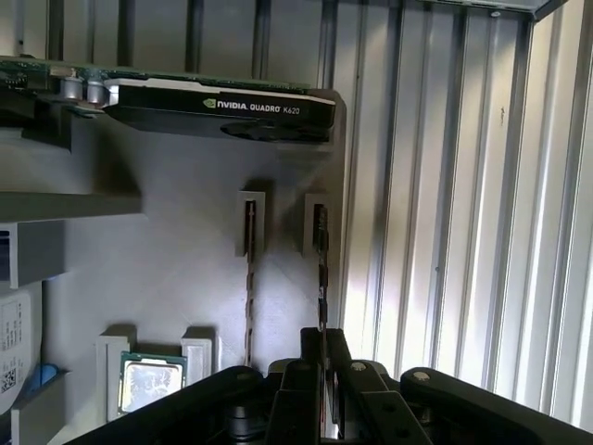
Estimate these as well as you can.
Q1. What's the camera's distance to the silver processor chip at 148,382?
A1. 20.7 cm.

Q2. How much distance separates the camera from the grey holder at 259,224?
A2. 20.4 cm.

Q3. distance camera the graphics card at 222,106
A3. 13.9 cm.

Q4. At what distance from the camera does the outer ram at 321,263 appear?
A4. 21.1 cm.

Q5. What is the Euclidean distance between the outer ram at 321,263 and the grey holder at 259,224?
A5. 4.2 cm.

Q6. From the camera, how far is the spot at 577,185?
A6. 22.9 cm.

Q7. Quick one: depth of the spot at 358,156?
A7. 21.9 cm.

